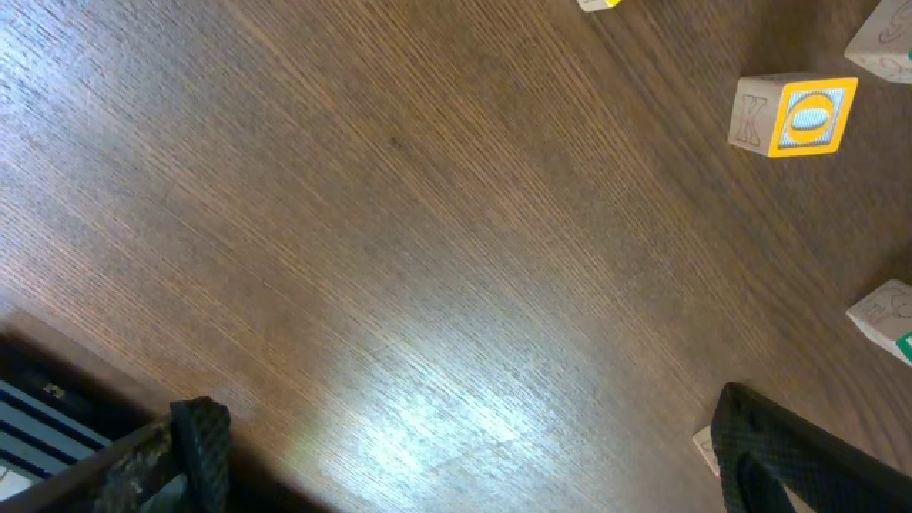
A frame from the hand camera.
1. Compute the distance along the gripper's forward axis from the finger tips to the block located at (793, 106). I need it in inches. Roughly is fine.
Close to 5 in.
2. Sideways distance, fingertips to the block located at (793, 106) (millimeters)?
For the block located at (793, 106): 137 mm to the right.
